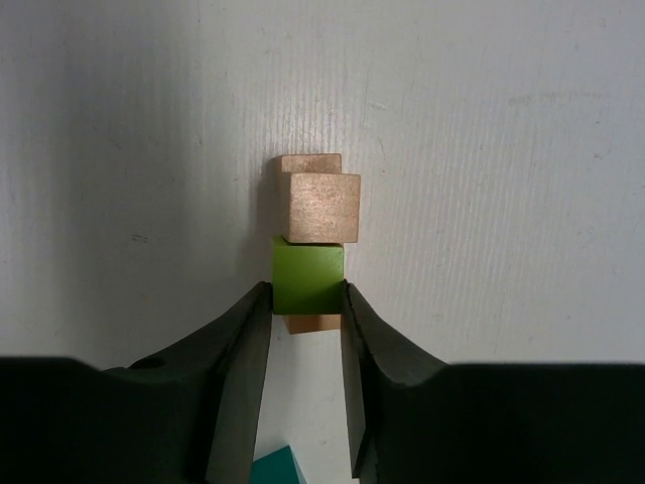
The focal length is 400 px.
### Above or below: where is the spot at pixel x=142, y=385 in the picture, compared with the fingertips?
Below

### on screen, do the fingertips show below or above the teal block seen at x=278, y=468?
Above

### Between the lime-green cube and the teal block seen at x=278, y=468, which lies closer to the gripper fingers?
The lime-green cube

